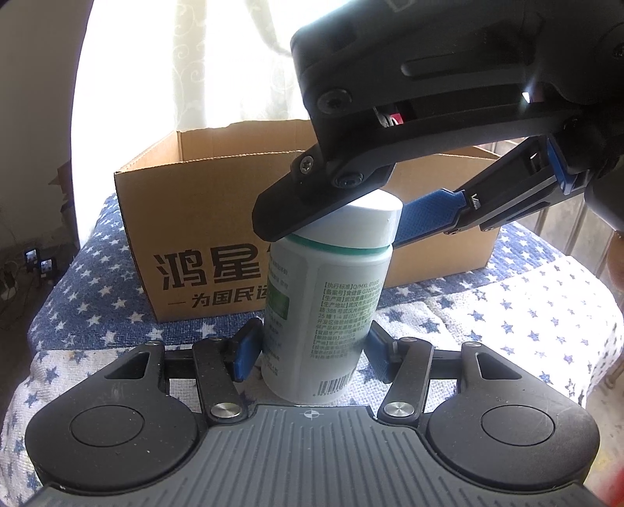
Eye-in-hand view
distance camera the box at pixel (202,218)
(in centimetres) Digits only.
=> 16.4
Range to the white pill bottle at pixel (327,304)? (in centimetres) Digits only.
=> 10.3
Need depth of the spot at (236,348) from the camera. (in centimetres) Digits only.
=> 10.3
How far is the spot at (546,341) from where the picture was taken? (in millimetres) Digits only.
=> 181
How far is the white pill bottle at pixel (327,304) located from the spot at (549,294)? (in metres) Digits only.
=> 0.289
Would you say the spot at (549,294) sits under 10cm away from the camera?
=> no
